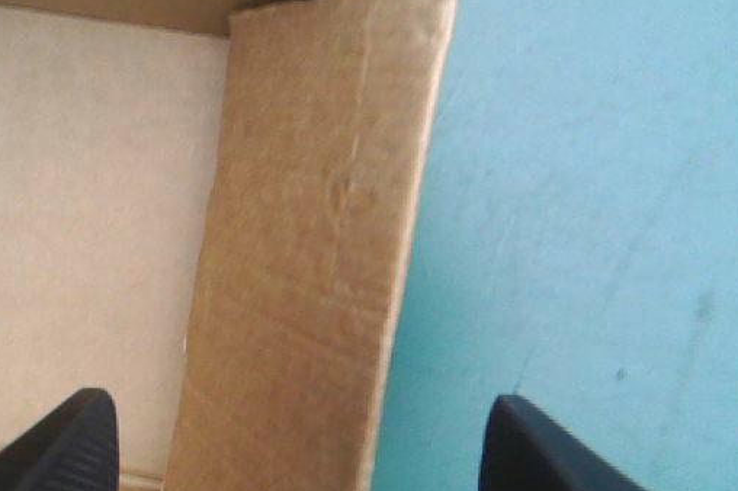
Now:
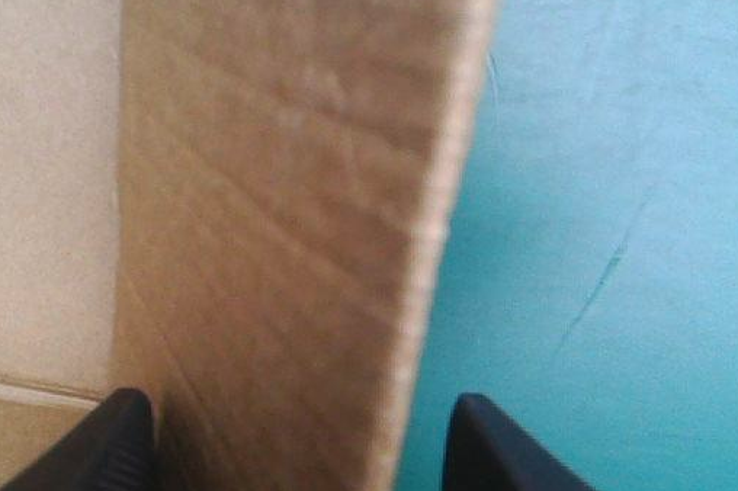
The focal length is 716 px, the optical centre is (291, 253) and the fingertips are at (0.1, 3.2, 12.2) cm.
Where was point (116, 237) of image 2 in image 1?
[185, 369]
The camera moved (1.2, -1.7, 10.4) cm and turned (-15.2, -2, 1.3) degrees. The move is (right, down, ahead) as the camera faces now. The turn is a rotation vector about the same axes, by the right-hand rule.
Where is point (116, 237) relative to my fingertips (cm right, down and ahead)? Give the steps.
In image 1: (185, 369)
Lens distortion: small
With the camera's turn undone = (185, 369) rotated by (15.2, 2, -1.3) degrees = (212, 180)
Parallax in x = 212 - 116 = 96 px
Pixels from centre = 212 - 291 = -79 px
Depth = (focal length × move right - pixels from centre × move ahead) / parallax = (716 × 1.2 - (-79) × 10.4) / 96 = (859.2 - (-821.6)) / 96 = 1680.8 / 96 = 17.5 cm
Right of the camera = (x - centre x) × depth / focal length = (116 - 291) × 17.5 / 716 = -4.3 cm
Down from the camera = (y - centre y) × depth / focal length = (237 - 253) × 17.5 / 716 = -0.4 cm
From the fingertips = (right, down, depth) - fingertips = (-4.3, -0.4, 17.5) - (0.1, 3.2, 12.2) = (-4.4, -3.6, 5.3) cm
Between the fingers? no
